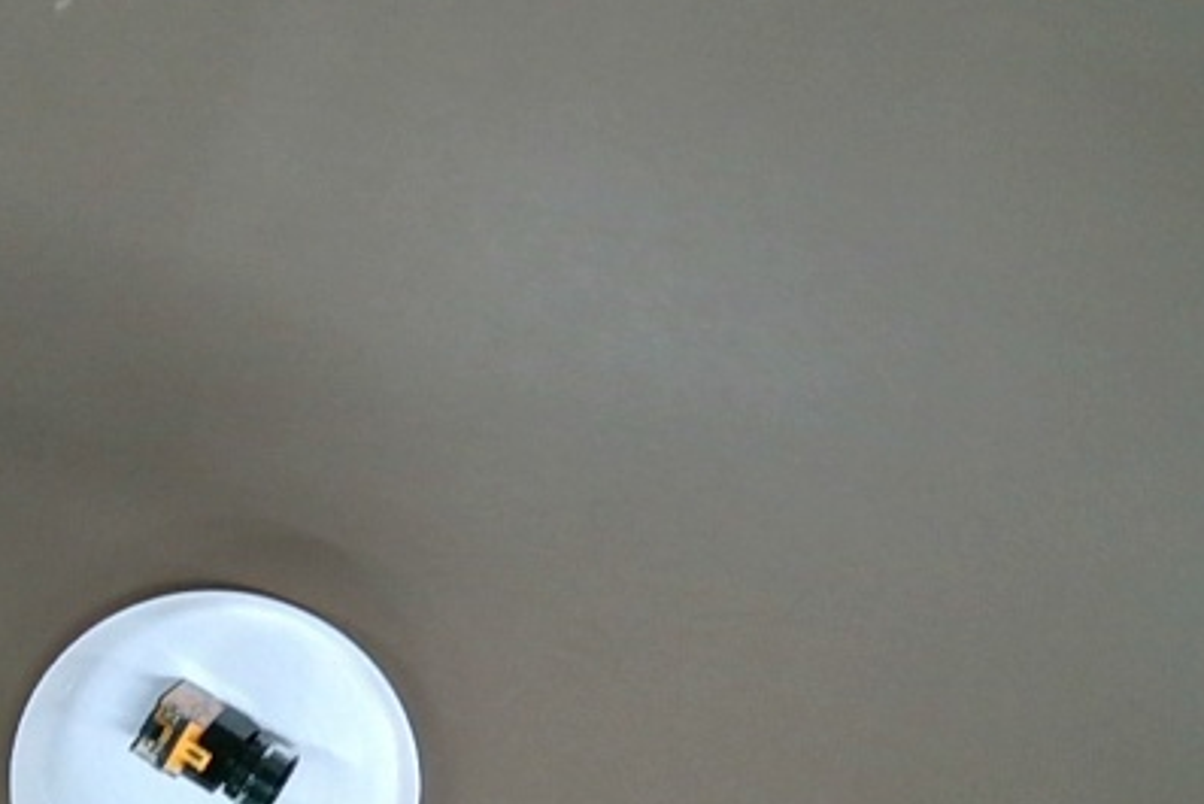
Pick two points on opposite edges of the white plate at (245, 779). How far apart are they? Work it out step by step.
Actual size ≈ 18.5 cm
Opposite edges: (12, 756), (416, 797)
Size in pixels = sqrt((416 - 12)^2 + (797 - 756)^2) = 406 px
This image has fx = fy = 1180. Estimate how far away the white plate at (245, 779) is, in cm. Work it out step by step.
Depth = focal length * actual size / size in pixels = 1180 * 18.5 / 406 = 53.8 cm
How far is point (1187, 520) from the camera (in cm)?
55.4
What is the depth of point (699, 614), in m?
0.549
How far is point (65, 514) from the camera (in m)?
0.527
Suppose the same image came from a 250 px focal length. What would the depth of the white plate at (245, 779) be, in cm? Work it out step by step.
Depth = focal length * actual size / size in pixels = 250 * 18.5 / 406 = 11.4 cm
